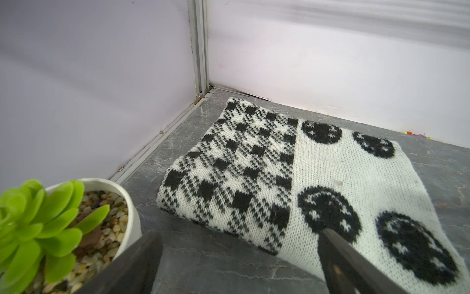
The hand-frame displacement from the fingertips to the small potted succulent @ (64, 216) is 10.2 cm left, 0.9 cm up and 0.7 cm forward.
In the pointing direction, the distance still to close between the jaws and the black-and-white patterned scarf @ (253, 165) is 11.2 cm.
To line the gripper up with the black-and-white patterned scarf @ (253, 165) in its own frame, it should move 2.3 cm right and 2.9 cm down.
